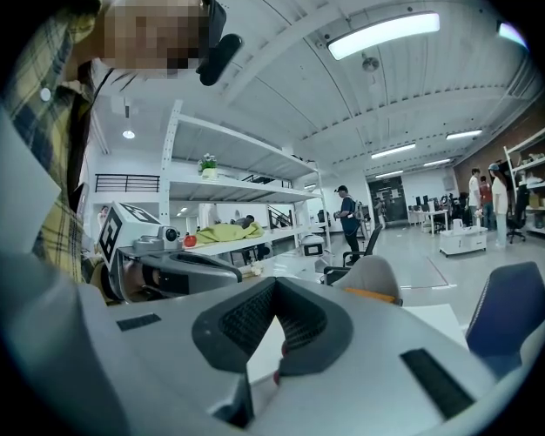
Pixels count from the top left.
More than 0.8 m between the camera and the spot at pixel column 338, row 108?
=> Yep.
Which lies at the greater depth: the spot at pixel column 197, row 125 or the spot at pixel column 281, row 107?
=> The spot at pixel column 281, row 107.
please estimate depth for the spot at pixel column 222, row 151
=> Approx. 1.18 m.
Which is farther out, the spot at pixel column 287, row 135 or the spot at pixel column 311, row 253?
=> The spot at pixel column 287, row 135.
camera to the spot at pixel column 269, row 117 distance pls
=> Approx. 2.01 m.
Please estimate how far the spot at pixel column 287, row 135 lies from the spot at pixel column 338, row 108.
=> Approx. 1.16 m.
